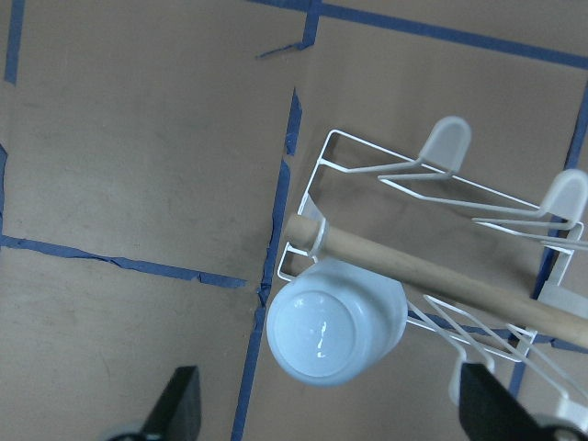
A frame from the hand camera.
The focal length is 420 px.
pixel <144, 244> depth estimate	14in
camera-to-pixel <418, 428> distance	15in
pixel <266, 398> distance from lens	15in
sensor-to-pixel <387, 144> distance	14in
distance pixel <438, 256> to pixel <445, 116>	5in
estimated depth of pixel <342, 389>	15in
